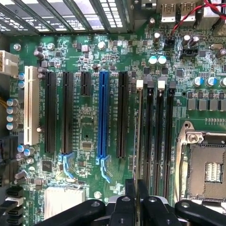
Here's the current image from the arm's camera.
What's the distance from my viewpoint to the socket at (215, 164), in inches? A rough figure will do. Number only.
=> 7
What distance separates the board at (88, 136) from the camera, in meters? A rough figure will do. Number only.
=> 0.21
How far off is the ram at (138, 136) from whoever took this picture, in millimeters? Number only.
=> 195
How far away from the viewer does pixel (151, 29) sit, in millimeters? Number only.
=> 193
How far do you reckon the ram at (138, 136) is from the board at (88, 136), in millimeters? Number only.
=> 56
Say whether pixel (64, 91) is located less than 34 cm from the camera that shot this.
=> yes
